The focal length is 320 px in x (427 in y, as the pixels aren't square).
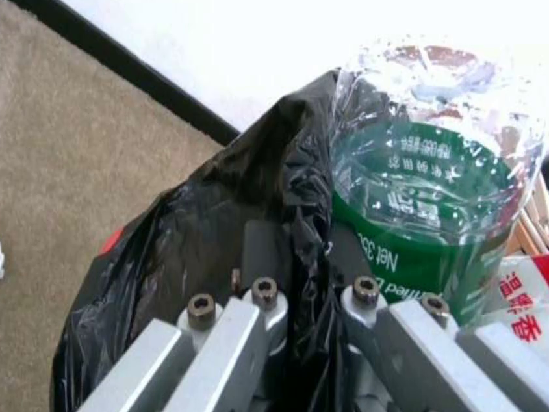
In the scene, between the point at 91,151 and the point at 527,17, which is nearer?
the point at 91,151

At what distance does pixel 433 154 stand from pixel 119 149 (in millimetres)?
606

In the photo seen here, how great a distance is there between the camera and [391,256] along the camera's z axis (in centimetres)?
11.2

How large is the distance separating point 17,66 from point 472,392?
2.260 feet

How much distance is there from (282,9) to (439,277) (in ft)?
1.94

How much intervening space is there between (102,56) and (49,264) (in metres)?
0.35

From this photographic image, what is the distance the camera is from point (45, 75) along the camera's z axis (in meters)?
0.55

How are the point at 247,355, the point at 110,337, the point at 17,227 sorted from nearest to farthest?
the point at 247,355 < the point at 110,337 < the point at 17,227

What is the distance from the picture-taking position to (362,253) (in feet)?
0.35

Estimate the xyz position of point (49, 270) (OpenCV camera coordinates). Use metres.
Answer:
(-0.323, 0.070, 0.440)

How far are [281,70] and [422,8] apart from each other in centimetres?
29.1

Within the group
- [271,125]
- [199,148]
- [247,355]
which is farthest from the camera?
[199,148]

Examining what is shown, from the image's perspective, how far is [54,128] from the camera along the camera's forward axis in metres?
0.52

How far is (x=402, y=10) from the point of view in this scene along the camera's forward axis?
25.01 inches

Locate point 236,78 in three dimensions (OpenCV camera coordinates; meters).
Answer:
(-0.085, -0.212, 0.705)

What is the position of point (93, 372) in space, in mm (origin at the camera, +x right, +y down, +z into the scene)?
(-67, 46, 113)

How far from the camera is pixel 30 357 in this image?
392mm

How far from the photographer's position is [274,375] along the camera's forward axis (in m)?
0.09

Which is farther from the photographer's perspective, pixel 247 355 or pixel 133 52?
pixel 133 52

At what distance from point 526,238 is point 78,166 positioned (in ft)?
2.78

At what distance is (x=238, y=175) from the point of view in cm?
14.0

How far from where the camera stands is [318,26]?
64.3 centimetres

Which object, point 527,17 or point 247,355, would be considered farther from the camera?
point 527,17
